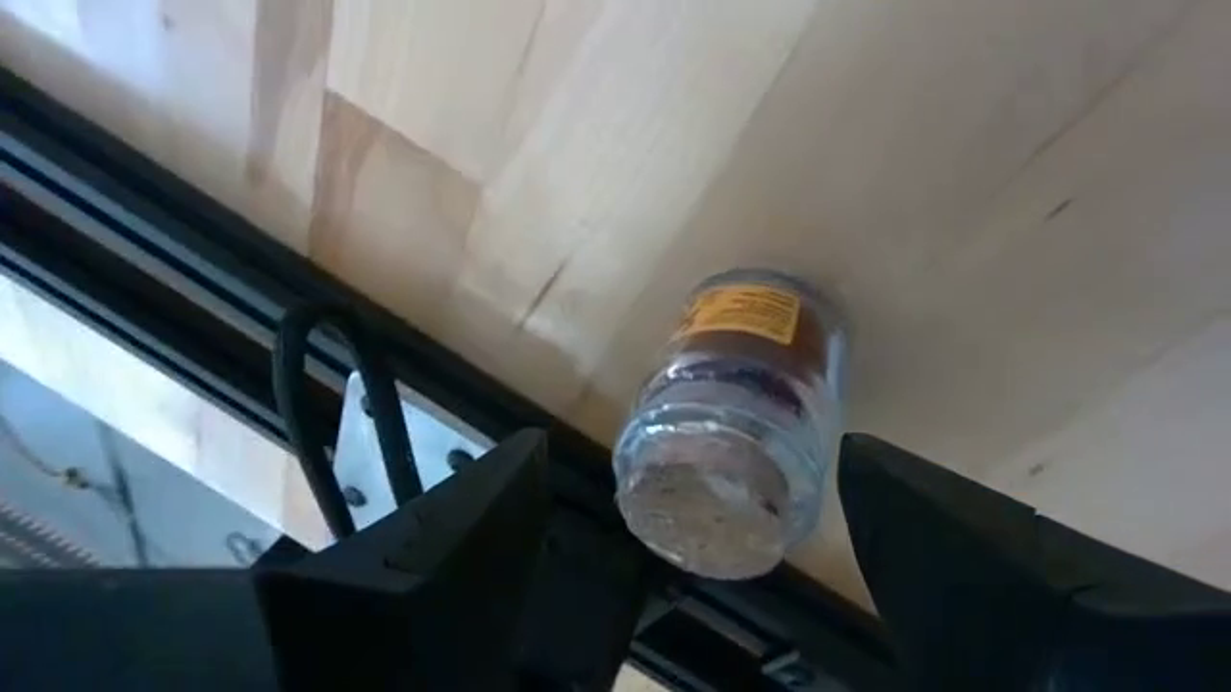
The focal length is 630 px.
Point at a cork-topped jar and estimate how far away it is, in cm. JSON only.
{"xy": [728, 439], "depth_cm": 10.4}
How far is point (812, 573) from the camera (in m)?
0.195
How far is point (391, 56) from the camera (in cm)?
14.2
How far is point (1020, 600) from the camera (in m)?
0.062
